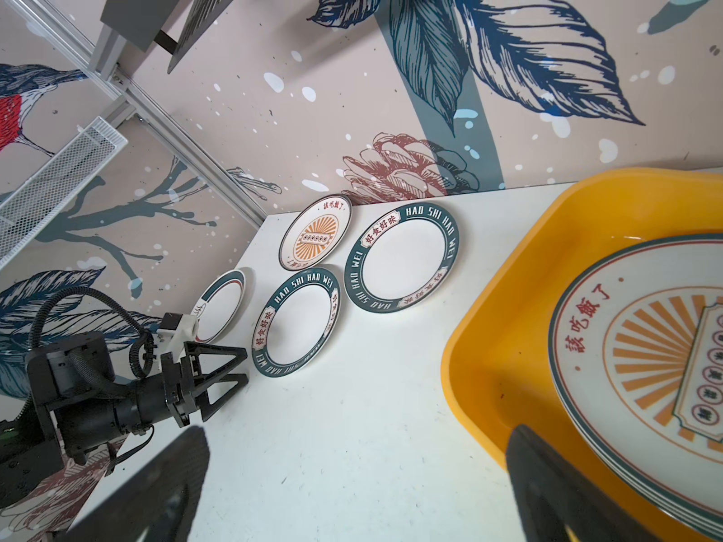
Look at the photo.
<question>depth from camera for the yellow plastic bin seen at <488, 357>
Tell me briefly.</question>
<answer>About 288 millimetres from the camera.</answer>
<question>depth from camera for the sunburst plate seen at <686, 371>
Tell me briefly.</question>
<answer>About 207 millimetres from the camera.</answer>
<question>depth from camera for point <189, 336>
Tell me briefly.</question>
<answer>About 445 millimetres from the camera.</answer>
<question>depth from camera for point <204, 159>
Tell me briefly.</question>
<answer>About 716 millimetres from the camera.</answer>
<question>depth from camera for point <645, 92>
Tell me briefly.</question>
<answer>About 289 millimetres from the camera.</answer>
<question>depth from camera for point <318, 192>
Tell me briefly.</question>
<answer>About 648 millimetres from the camera.</answer>
